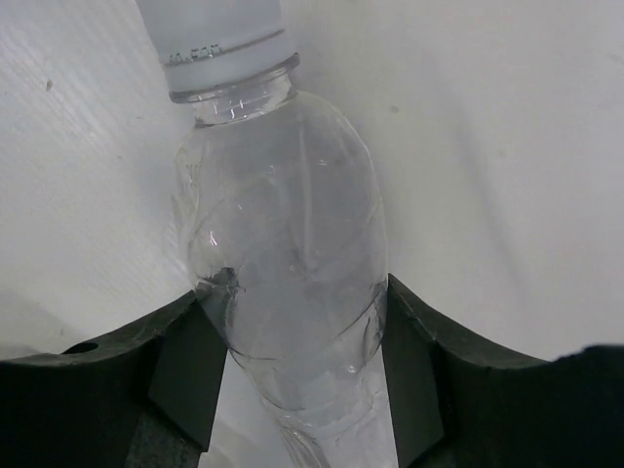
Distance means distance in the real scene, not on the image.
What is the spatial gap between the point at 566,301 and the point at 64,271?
0.301m

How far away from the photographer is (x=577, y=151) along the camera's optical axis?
0.663 ft

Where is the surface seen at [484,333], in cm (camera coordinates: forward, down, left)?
(25.6, 6.9, -11.0)

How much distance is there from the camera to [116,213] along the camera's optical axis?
17.7 centimetres

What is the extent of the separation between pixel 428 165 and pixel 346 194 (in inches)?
1.85

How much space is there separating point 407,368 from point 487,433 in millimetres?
39

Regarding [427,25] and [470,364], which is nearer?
[470,364]

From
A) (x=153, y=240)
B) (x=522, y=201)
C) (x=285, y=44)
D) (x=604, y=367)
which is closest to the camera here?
(x=604, y=367)

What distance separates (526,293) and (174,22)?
0.244 m

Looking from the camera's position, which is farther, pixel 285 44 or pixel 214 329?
pixel 285 44

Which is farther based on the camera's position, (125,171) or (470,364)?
(125,171)

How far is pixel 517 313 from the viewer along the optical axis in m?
0.252

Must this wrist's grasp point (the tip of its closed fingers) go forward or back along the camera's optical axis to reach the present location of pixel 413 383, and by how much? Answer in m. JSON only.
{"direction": "back", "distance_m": 0.062}

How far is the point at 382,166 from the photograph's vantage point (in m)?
0.188

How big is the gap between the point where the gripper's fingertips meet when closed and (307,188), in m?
0.040

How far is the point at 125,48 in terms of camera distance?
0.147 m

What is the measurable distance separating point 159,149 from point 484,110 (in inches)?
5.98

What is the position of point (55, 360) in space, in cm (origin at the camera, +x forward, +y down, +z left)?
(6.7, 2.3, 4.7)

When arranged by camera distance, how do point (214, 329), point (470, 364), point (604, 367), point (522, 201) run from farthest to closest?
point (522, 201), point (214, 329), point (470, 364), point (604, 367)

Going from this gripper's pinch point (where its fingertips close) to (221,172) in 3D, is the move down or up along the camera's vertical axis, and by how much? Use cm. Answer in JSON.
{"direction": "up", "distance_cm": 4.3}

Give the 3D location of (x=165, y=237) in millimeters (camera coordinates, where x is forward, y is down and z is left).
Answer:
(186, 3, 76)

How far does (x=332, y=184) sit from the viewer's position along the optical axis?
17.2 centimetres

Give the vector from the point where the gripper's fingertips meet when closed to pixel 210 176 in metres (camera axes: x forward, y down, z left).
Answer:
(0.010, -0.042, 0.040)

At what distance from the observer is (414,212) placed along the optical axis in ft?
0.665

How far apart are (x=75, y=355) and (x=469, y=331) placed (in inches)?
3.25

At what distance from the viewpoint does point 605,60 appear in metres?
0.182

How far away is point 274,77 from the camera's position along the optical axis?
152 mm
